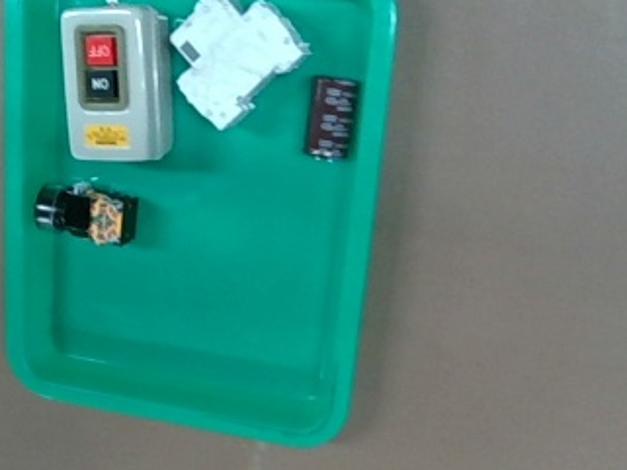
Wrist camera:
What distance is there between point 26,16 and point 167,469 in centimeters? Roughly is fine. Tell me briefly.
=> Estimated: 36 cm.
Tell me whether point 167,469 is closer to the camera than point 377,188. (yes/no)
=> no
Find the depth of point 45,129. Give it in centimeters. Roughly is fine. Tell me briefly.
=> That's 54 cm.
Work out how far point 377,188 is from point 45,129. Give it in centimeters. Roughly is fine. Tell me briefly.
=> 24 cm or so.
